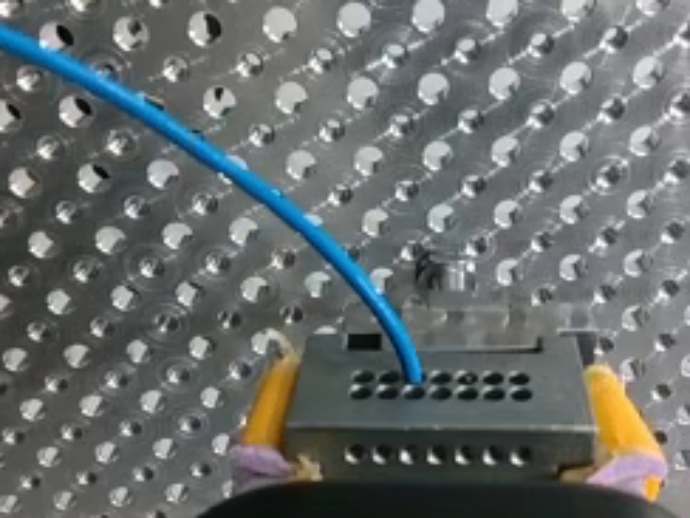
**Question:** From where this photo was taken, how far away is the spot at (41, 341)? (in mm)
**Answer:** 279

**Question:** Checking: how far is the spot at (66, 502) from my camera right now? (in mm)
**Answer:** 311

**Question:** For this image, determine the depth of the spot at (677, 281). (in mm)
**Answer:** 253

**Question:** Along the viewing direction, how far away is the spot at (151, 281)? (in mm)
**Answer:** 266

